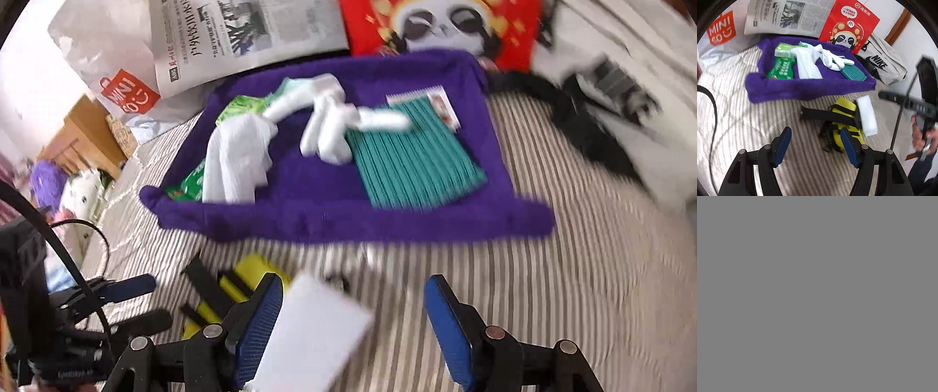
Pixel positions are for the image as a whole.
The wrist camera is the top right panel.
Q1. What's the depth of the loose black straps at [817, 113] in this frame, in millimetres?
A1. 154 millimetres

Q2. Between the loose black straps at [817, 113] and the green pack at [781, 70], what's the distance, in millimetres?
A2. 116 millimetres

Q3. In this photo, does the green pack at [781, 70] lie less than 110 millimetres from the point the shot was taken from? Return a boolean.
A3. false

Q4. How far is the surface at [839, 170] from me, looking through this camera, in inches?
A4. 5.1 inches

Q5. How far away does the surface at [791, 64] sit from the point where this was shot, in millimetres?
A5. 201 millimetres

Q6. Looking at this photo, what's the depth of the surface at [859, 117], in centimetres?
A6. 17.1 centimetres

